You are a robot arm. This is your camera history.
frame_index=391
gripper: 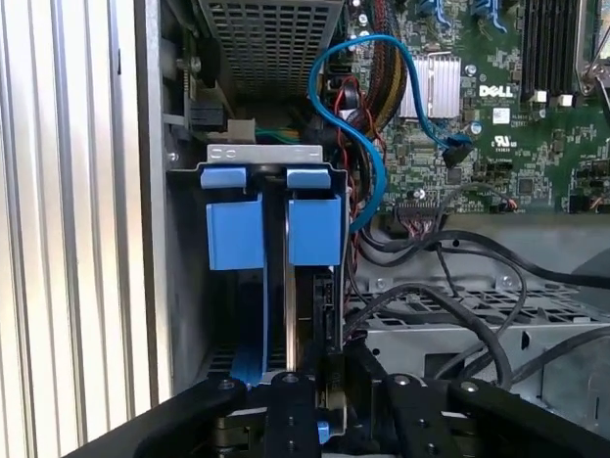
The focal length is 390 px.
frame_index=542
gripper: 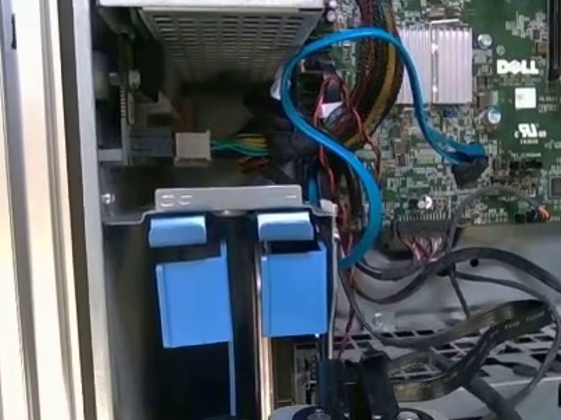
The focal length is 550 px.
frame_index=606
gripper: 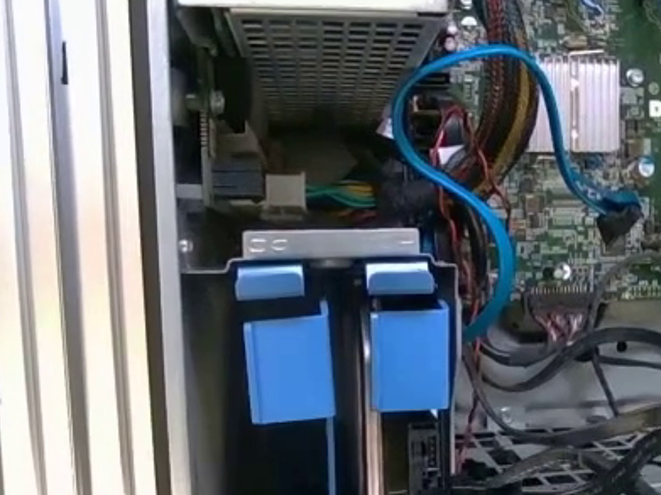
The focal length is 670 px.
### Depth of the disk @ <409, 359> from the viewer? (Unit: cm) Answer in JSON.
{"estimate_cm": 17.0}

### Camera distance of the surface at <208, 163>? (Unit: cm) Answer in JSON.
{"estimate_cm": 18.4}

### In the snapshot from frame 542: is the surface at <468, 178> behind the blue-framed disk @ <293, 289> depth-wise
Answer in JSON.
{"estimate": true}

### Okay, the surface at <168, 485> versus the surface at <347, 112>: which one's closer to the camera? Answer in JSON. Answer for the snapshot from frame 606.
{"estimate": "surface at <168, 485>"}

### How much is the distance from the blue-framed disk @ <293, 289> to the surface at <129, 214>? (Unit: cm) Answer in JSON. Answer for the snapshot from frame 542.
{"estimate_cm": 5.6}

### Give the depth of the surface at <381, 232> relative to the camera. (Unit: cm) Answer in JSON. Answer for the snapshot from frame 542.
{"estimate_cm": 31.5}

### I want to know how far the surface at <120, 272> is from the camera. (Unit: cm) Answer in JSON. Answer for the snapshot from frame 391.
{"estimate_cm": 29.1}

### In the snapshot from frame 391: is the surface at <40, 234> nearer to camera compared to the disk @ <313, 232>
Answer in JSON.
{"estimate": false}

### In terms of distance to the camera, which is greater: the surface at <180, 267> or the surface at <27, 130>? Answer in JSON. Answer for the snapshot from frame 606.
{"estimate": "surface at <27, 130>"}

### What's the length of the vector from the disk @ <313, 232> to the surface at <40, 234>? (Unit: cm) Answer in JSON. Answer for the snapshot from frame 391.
{"estimate_cm": 23.9}

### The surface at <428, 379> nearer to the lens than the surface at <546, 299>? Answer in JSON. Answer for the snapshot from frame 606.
{"estimate": true}

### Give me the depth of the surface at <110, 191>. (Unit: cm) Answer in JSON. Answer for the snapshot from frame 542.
{"estimate_cm": 16.8}

